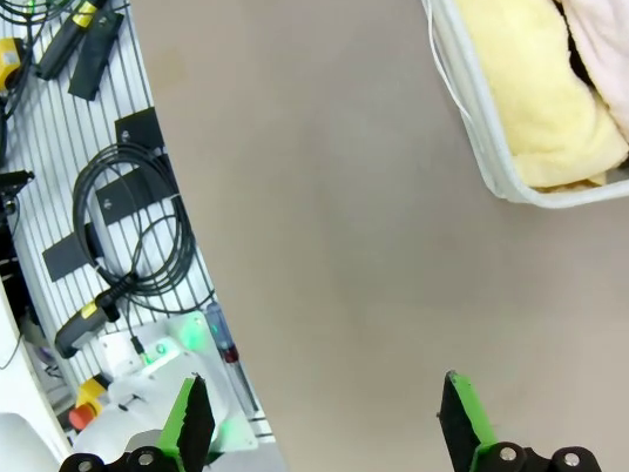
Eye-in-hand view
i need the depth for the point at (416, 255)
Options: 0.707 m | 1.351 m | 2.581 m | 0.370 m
0.370 m
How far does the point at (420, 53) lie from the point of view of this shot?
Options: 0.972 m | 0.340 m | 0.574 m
0.340 m
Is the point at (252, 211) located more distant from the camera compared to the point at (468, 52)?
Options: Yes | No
Yes
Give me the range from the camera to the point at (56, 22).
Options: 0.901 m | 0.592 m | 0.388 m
0.592 m
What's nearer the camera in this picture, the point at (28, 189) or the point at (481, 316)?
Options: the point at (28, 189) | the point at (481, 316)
the point at (481, 316)
